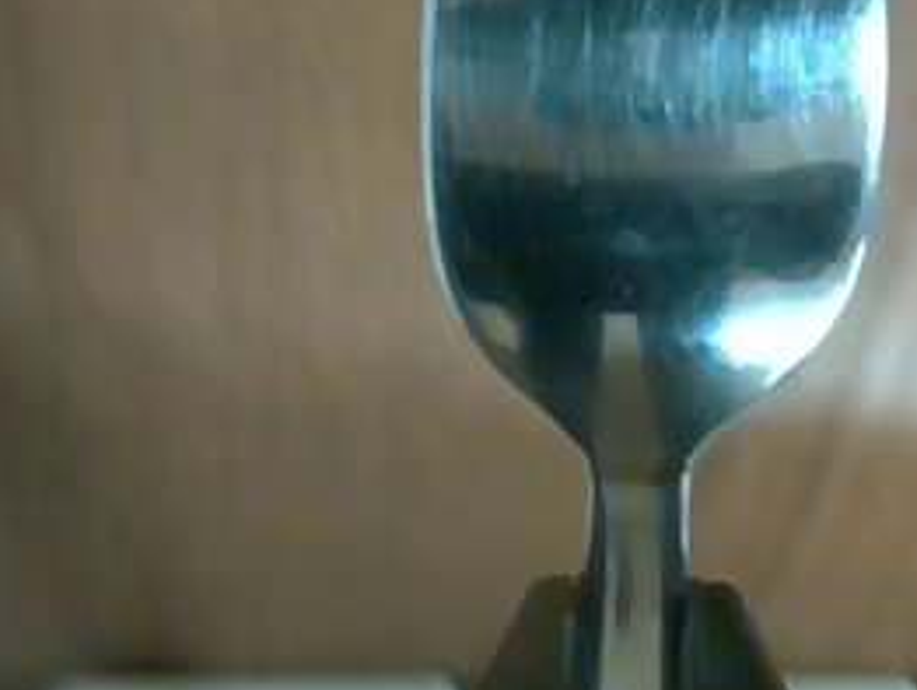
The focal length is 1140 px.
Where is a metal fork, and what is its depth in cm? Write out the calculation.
Position in the image: (656, 47)
Edges: (432, 218), (869, 218)
Size in pixels = 869 - 432 = 437 px
Real size ≈ 3.2 cm
Depth = focal length × real size / size in pixels = 1140 × 3.2 / 437 = 8.3 cm
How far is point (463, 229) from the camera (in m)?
0.09
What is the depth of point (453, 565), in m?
0.22
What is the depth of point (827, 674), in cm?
25.2
